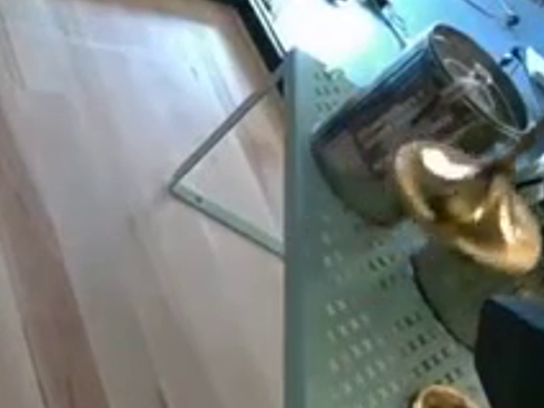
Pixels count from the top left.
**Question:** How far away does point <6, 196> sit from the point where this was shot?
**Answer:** Around 52.2 cm.

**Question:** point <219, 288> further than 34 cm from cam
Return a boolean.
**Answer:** True

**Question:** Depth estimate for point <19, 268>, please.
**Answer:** Around 49.5 cm.

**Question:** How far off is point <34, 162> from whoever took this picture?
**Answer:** Around 55.8 cm.

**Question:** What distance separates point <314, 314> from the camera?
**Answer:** Around 40.2 cm.

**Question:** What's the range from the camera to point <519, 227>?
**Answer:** Around 40.4 cm.

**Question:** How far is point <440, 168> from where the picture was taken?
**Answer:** Around 39.9 cm.

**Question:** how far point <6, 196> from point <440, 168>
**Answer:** Around 27.6 cm.

